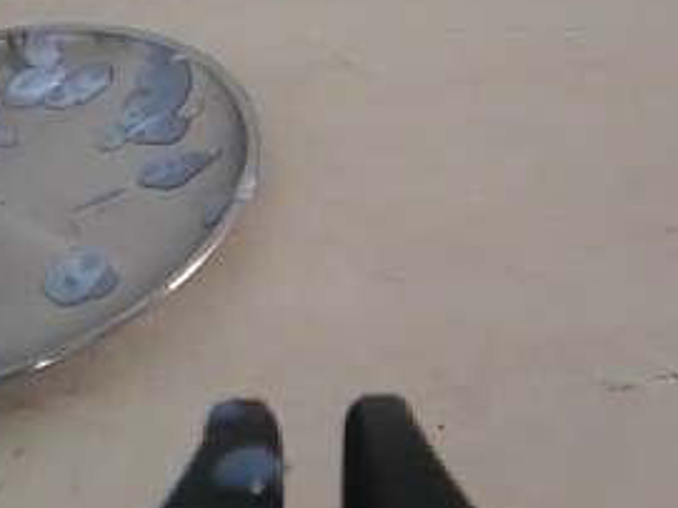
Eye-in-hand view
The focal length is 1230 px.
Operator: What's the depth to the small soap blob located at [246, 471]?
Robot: Roughly 102 mm
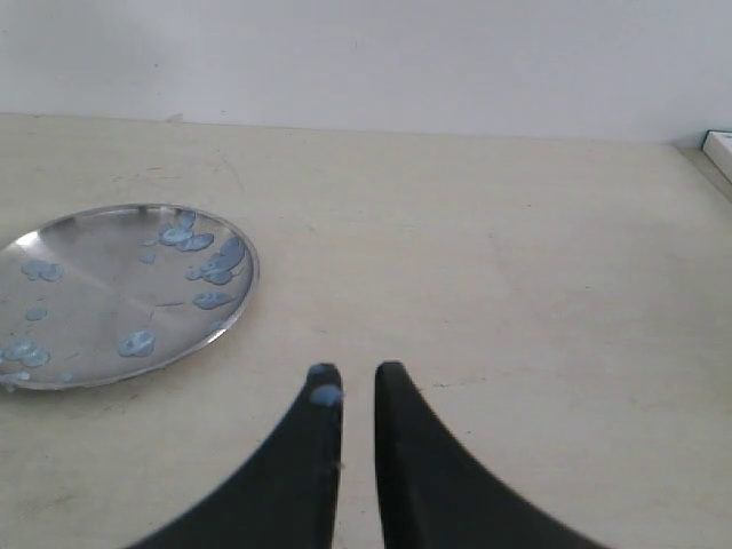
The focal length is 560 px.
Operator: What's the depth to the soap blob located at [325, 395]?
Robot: Roughly 101 mm
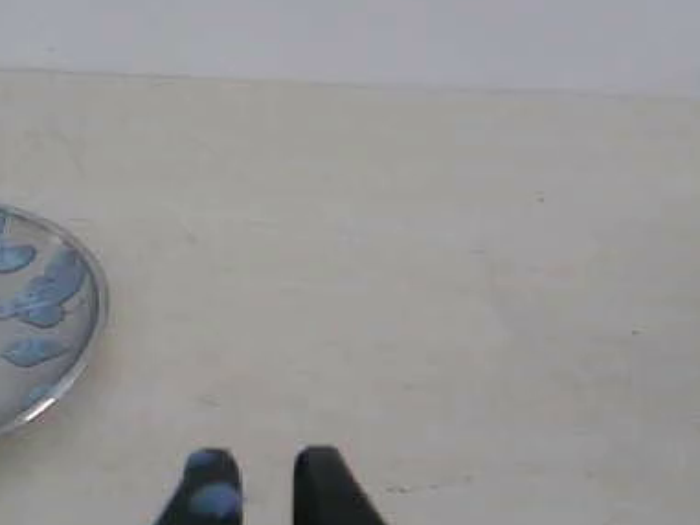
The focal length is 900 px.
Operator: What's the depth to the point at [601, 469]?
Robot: Roughly 356 mm
